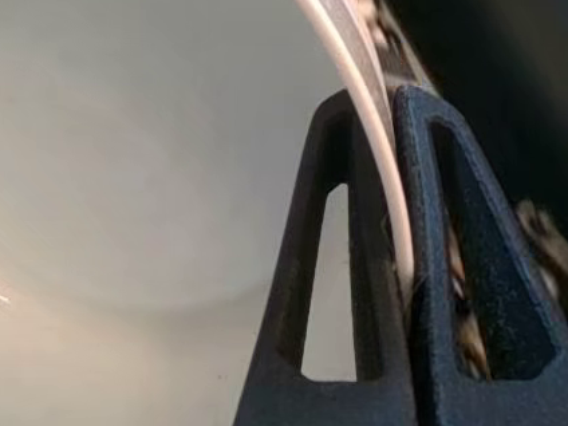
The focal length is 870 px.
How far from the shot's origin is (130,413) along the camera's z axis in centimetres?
17.9

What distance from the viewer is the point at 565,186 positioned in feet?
2.521

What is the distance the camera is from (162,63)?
0.158 meters

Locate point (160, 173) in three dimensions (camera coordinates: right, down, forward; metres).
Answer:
(-0.024, -0.008, 0.172)

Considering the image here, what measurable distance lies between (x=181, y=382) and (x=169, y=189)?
4.0cm

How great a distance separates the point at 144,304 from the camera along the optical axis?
18.7 cm

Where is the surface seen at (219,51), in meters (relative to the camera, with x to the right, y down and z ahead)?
(-0.011, -0.028, 0.150)

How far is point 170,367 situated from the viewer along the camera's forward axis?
7.22 inches

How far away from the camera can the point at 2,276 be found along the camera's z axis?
0.188 meters

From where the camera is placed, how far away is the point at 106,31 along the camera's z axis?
0.157m

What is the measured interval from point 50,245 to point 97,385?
31 millimetres

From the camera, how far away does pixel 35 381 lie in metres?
0.182

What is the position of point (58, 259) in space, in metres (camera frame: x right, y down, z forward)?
(-0.048, 0.010, 0.186)

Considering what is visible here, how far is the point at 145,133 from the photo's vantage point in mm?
168

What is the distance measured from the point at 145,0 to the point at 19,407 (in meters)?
0.086
